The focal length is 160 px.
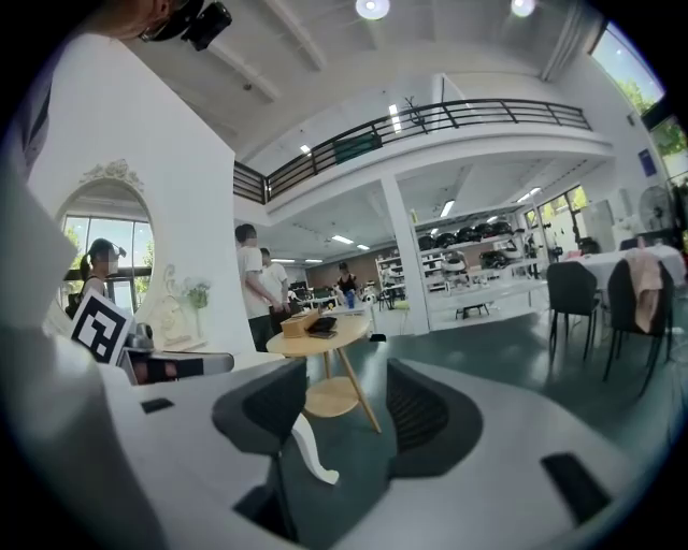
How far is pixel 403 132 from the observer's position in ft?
7.219

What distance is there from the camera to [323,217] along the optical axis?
346.0 cm

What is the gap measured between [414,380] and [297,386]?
63mm

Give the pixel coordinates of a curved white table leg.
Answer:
(313, 457)

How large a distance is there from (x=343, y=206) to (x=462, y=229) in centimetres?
222.0

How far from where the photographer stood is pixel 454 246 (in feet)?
6.688

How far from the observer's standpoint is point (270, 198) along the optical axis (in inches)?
120.72

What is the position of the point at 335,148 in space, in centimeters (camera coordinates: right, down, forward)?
(-22.4, -245.3, 258.6)

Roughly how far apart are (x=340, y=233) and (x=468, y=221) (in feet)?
10.844

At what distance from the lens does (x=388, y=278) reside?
17.005 feet

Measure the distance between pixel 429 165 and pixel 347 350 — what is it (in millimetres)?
2939

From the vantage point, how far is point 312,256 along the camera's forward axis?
5383 mm

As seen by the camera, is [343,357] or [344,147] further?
[344,147]

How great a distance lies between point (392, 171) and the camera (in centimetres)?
210.4

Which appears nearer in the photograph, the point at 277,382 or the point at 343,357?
the point at 277,382

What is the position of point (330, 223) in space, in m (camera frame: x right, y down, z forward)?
(-0.432, -1.358, 3.944)

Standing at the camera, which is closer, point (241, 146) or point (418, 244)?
point (418, 244)

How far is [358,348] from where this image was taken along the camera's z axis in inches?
85.64
